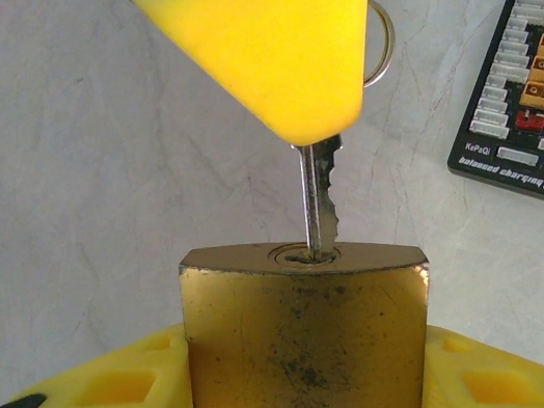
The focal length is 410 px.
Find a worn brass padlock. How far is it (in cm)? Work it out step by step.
Position in the image: (306, 346)
Edges: (189, 345), (423, 342)
Span in the image = sqrt((423 - 189)**2 + (345 - 342)**2) = 234 px
Actual span ~ 4.5 cm
Distance from the camera = focal length * actual span / span in the image = 410 * 4.5 / 234 = 7.9 cm
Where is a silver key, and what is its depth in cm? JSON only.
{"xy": [319, 201], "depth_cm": 8.1}
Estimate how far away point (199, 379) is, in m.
0.068
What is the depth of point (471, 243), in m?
0.239
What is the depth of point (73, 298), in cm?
35.1
